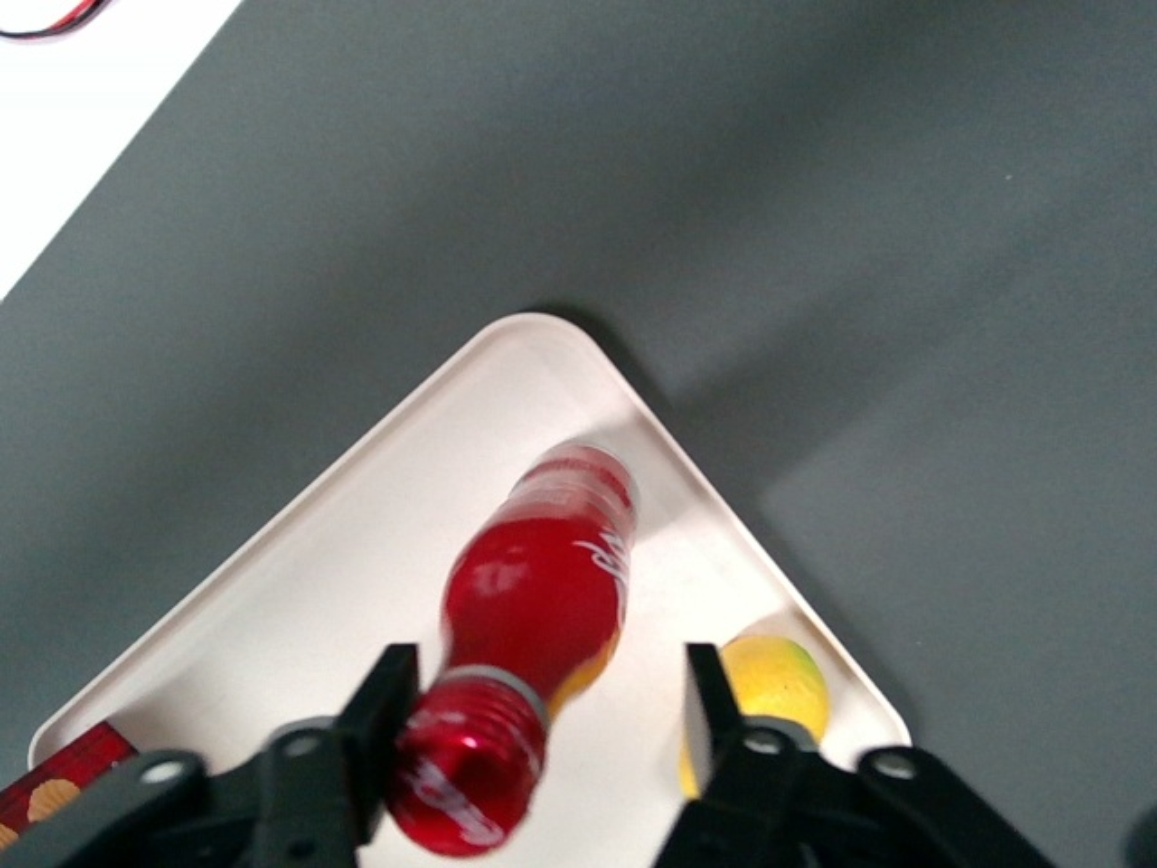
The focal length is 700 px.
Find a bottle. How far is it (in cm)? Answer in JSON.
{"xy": [536, 588], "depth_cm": 16.5}
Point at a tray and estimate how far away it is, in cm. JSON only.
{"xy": [275, 637], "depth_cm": 33.6}
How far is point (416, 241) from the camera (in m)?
0.301
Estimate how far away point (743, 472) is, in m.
0.296
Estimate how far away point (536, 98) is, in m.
0.285
